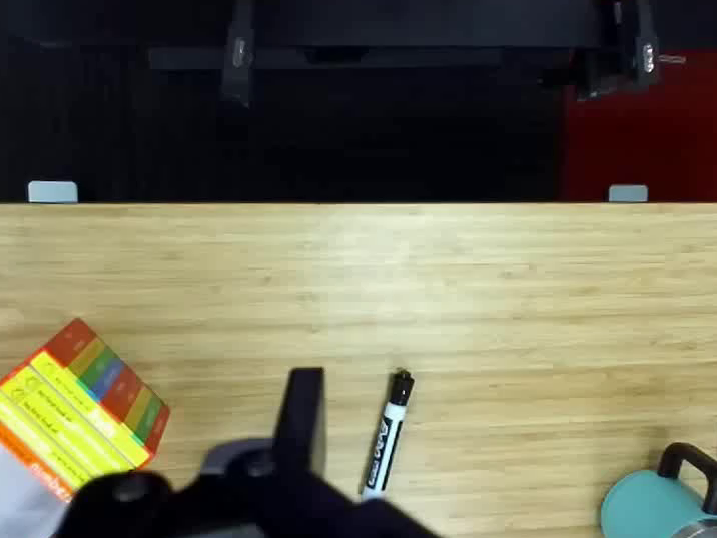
Q1. The surface at <101, 186> is how far from the surface at <119, 367> in millimetres?
A1. about 856 mm

Q2. If you measured straight from the surface at <517, 347> to the surface at <575, 447> with a ruler, what would you get in millimetres?
A2. about 113 mm

Q3. Give a pixel on the red book box, and its distance along the optical axis in millimetres. If it isn't there, say none.
A3. <98, 373>, 538 mm

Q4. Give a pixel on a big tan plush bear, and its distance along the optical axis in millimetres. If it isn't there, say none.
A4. none

Q5. Not the pixel distance, the real one: how far is the light blue cup at <649, 512> from the surface at <122, 53> in millimetres? If it isn't there, say none.
A5. about 1133 mm

